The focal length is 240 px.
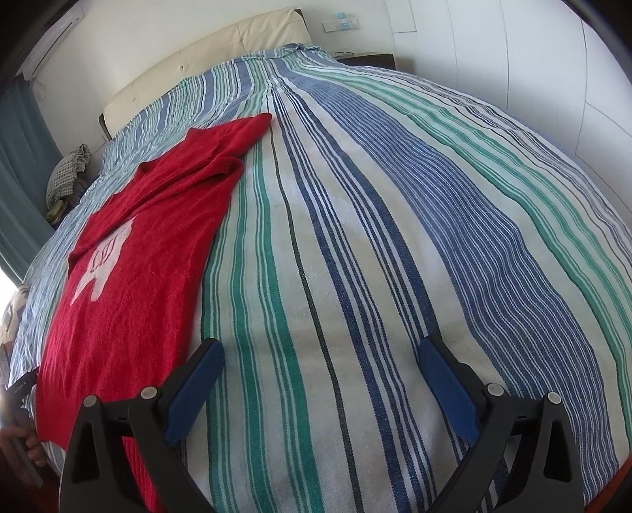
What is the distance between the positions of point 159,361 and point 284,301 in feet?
0.257

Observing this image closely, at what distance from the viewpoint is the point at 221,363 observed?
0.333 ft

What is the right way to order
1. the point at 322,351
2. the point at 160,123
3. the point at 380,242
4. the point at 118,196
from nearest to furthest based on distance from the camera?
the point at 322,351
the point at 380,242
the point at 118,196
the point at 160,123

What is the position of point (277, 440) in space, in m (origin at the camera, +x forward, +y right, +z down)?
(0.080, -0.016, 0.068)

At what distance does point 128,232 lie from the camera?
8.23 inches

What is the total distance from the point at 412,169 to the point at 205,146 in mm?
278

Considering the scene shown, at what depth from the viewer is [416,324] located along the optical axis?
9.5 centimetres

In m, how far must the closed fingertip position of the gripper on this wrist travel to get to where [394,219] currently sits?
0.078

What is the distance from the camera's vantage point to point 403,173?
0.496ft

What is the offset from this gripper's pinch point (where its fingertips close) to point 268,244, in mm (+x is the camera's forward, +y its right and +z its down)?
(14, -30, -53)

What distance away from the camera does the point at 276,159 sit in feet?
0.692

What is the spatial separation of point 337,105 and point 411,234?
23.3cm

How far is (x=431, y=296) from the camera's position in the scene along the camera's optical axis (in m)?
0.100

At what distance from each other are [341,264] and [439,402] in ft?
0.259

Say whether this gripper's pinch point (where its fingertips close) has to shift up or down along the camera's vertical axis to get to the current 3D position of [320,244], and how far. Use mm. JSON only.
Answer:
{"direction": "up", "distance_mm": 51}

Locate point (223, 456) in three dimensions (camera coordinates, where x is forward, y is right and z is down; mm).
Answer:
(78, -41, 82)

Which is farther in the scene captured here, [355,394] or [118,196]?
[118,196]

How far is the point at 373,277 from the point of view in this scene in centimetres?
11.3

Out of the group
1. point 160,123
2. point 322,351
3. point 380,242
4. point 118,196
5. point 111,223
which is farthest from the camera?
point 160,123

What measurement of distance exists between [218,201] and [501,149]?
246 mm

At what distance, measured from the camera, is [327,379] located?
0.299ft

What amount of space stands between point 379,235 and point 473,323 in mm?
66

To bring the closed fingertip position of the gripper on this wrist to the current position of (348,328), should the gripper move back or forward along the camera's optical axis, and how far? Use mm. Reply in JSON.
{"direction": "back", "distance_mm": 28}

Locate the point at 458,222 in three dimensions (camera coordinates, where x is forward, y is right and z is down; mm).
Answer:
(117, 79, -27)

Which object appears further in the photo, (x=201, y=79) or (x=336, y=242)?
(x=201, y=79)

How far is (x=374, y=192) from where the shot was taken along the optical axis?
14.7 centimetres

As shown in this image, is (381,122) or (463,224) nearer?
(463,224)
